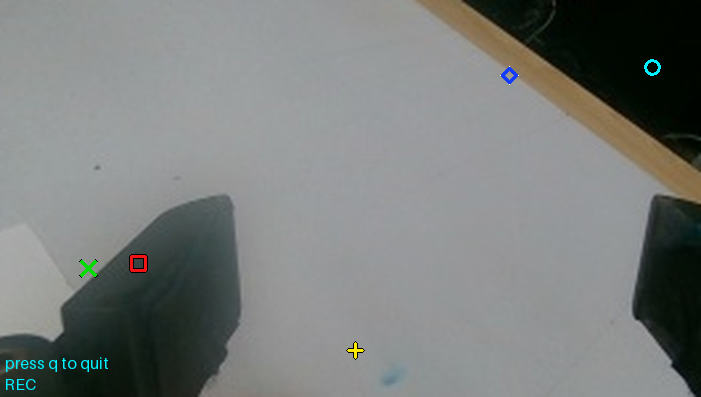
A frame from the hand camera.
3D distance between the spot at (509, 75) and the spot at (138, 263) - 0.398 m.
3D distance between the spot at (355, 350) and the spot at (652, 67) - 1.689 m.
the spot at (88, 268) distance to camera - 0.222 m.
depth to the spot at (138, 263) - 0.076 m.
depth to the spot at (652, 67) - 1.605 m.
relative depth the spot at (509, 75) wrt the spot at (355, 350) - 0.206 m.
